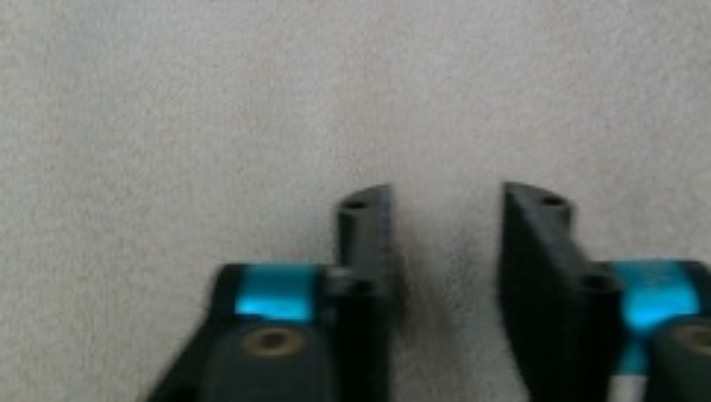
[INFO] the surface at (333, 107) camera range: 6 inches
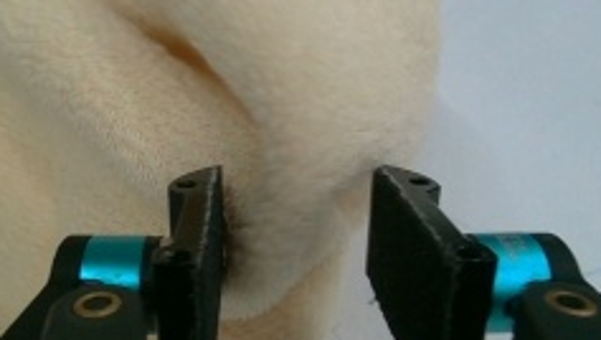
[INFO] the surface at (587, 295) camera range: 3 inches
